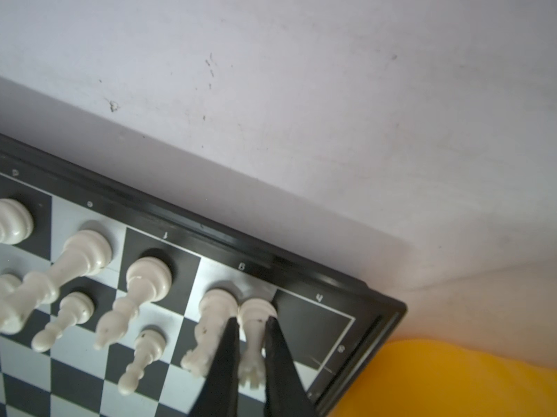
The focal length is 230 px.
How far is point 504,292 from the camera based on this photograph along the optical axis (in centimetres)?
12.5

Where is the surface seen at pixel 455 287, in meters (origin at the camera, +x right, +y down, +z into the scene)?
(0.084, 0.035, 0.126)

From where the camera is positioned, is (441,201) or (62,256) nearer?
(62,256)

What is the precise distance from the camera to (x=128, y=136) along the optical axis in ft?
0.332

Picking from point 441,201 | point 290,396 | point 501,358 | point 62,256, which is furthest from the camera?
point 501,358

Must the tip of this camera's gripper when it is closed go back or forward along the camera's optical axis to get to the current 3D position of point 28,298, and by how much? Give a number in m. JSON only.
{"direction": "back", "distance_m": 0.026}

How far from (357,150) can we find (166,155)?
0.280 feet

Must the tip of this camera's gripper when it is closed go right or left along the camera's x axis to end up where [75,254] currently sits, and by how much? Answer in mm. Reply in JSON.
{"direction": "left", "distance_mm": 71}

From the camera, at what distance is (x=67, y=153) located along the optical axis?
0.342 feet

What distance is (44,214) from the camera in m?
0.095

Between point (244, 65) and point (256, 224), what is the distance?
66mm

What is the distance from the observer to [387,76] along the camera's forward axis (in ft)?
0.302

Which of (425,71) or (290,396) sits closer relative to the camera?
(290,396)

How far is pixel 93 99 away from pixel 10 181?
0.164 feet

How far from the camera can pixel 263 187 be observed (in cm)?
10.9

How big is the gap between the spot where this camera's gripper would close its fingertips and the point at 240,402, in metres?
0.069

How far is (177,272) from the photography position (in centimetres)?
10.3

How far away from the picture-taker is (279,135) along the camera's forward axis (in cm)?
10.0

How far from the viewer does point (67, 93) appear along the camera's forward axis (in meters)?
0.094

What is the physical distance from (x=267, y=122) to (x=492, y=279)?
12.4 centimetres

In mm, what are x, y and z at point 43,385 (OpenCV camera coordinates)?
(-156, 110, 141)

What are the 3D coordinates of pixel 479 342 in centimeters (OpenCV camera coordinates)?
(10.1, 6.4, 13.7)

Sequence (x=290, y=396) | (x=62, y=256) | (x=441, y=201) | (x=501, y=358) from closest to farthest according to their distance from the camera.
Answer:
(x=290, y=396) → (x=62, y=256) → (x=441, y=201) → (x=501, y=358)

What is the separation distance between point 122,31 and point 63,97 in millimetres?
42

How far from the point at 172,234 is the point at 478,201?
13.0 centimetres

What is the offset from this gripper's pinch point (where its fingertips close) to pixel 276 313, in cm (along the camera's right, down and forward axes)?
(1.1, -0.2, 1.3)

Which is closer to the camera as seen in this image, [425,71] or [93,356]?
[425,71]
